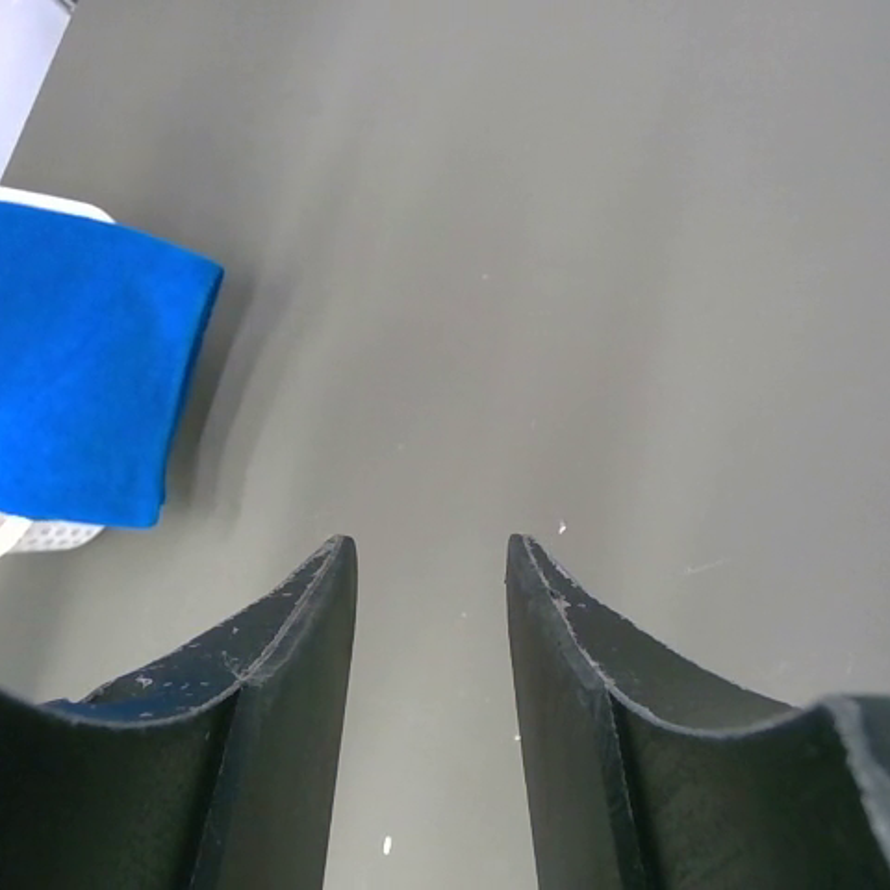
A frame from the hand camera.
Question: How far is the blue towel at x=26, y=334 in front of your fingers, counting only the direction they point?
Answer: 244 millimeters

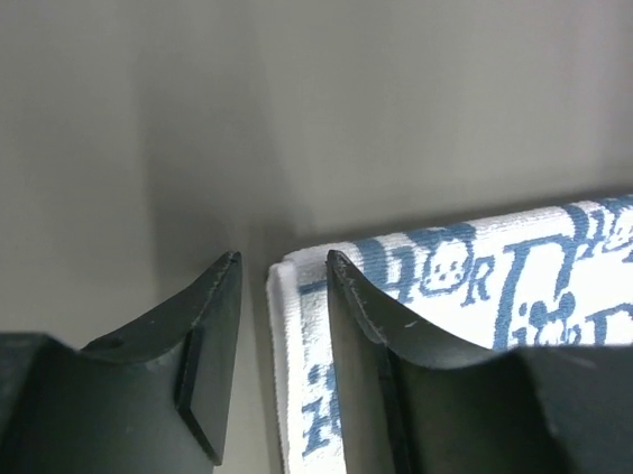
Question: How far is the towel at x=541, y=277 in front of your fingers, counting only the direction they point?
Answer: 24 millimeters

